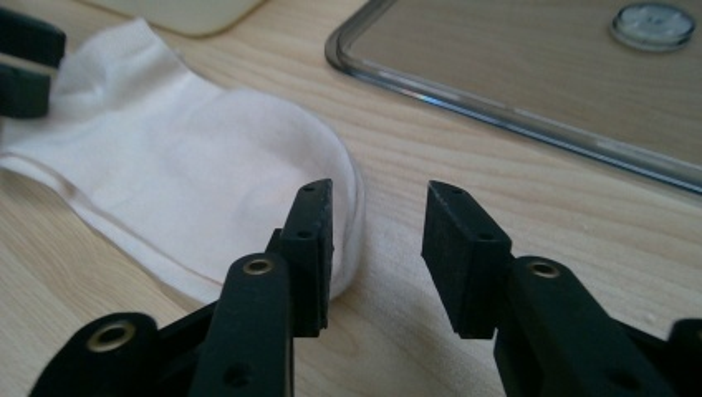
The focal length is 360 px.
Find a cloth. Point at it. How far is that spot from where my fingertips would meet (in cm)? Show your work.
Where the fingertips would meet: pixel (378, 219), depth: about 11.2 cm
Cloth: pixel (179, 159), depth: about 15.7 cm
Forward = object depth - fingertip depth = 15.7 - 11.2 = 4.5 cm
Right of the fingertips: about -8.3 cm
Down from the fingertips: about -2.3 cm
Total distance = sqrt(forward^2 + right^2 + down^2) = sqrt(4.5^2 + (-8.3)^2 + (-2.3)^2) = 9.7 cm
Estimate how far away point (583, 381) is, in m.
0.044
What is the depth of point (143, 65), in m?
0.172
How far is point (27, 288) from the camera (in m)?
0.136
